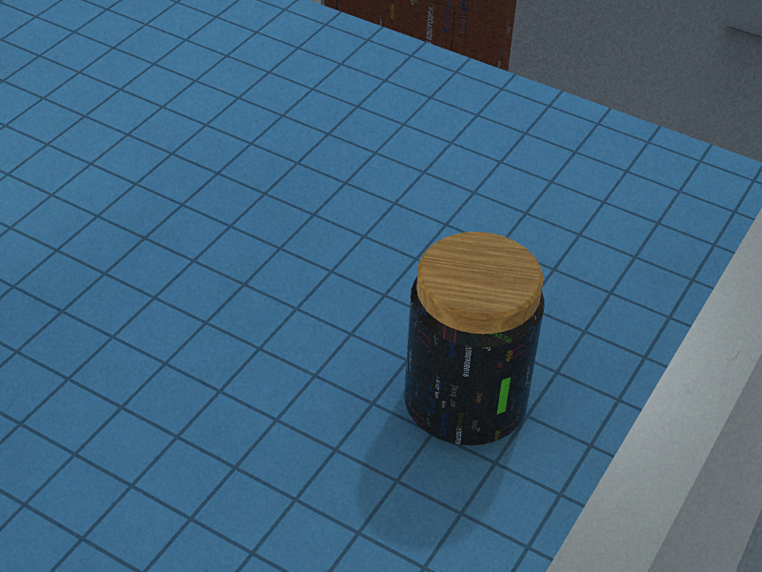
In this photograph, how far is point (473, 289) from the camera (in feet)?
2.100

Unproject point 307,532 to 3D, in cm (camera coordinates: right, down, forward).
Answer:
(-3.9, 13.1, 65.8)

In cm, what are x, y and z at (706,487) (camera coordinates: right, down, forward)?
(9.3, 5.7, 35.3)

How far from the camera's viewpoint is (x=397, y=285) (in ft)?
2.604

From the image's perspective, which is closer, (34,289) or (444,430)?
(444,430)

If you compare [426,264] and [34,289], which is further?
[34,289]

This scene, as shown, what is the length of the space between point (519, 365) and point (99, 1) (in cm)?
55.0

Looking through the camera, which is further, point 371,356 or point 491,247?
point 371,356

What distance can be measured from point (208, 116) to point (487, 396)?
0.361 m

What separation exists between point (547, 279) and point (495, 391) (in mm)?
156

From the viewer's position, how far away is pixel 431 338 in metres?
0.649

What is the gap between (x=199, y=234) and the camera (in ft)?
2.698

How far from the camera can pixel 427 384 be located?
0.675 meters

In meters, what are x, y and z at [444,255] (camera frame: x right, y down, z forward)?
(0.034, -0.016, 0.657)

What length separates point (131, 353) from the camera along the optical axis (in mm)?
745

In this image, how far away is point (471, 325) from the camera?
632mm

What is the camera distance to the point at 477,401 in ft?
2.194

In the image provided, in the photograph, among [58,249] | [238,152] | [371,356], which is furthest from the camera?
[238,152]

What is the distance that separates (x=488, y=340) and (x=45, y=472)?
25.5 centimetres

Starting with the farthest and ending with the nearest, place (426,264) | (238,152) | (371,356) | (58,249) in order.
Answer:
(238,152)
(58,249)
(371,356)
(426,264)

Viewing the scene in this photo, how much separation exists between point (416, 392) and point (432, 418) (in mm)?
17

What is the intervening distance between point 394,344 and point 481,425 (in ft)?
0.316

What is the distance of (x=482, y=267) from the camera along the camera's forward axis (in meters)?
0.652
